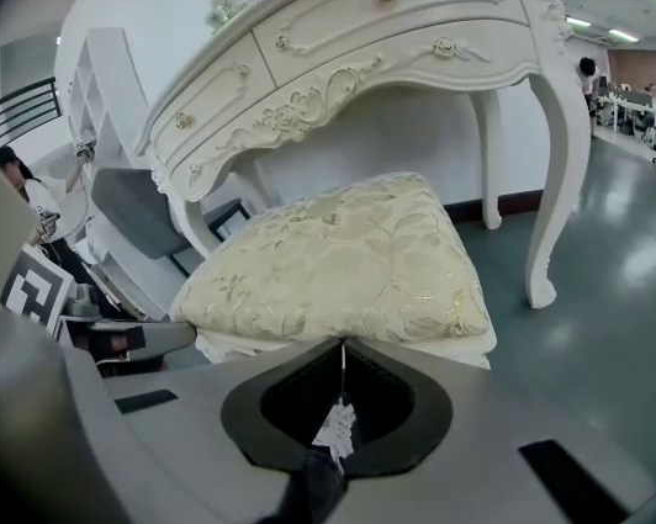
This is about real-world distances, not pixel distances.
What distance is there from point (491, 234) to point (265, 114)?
821 mm

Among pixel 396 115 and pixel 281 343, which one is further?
pixel 396 115

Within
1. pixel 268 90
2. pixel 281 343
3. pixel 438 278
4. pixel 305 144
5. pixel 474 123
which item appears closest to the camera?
pixel 438 278

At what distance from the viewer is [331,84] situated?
0.649 ft

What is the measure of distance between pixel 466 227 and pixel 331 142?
2.138 ft

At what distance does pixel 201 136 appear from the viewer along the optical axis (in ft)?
0.97

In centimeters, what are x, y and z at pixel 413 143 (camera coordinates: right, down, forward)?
(29.5, -41.6, 53.4)

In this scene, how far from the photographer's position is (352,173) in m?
0.68

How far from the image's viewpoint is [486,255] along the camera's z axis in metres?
0.52

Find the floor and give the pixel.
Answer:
[623, 300]

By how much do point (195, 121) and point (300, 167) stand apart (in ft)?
1.57

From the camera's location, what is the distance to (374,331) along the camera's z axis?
0.341ft

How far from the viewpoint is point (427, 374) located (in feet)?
0.21

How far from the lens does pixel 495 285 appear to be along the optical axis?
448 millimetres

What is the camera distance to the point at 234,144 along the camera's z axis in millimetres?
299

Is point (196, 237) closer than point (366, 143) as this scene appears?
Yes

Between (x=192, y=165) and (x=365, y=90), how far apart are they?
378 millimetres

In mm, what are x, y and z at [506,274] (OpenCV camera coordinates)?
(568, 53, 445)
